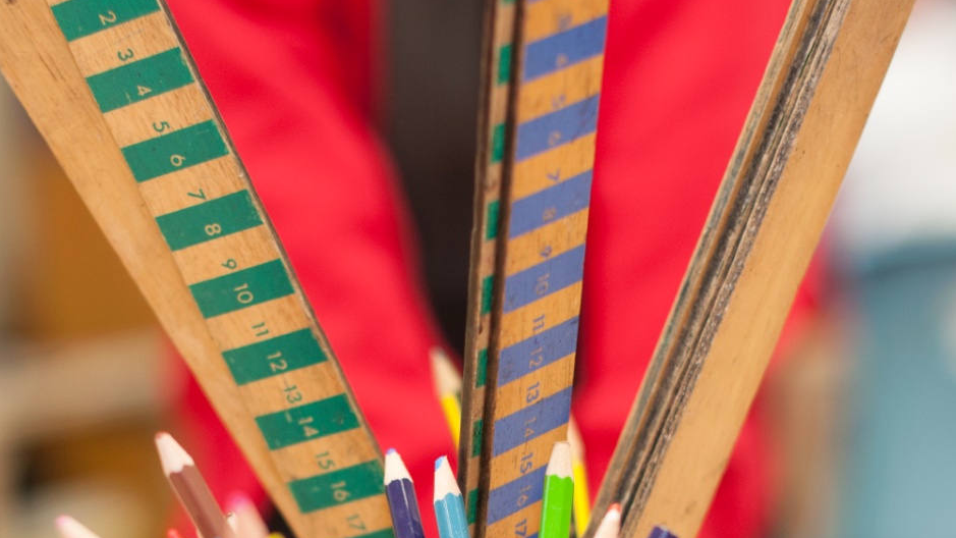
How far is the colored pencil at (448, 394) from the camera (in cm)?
114.1
